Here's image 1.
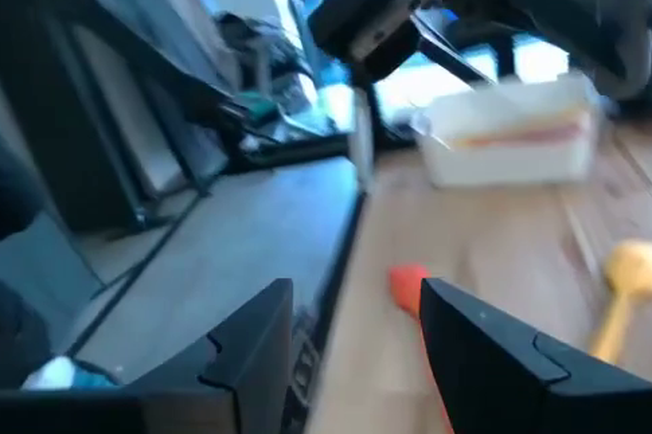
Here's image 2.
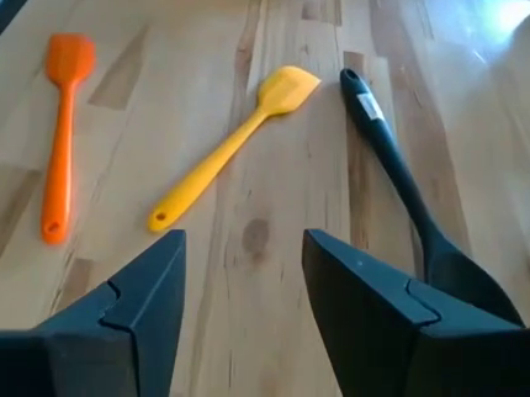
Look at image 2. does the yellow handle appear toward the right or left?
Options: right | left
left
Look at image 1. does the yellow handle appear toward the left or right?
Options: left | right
right
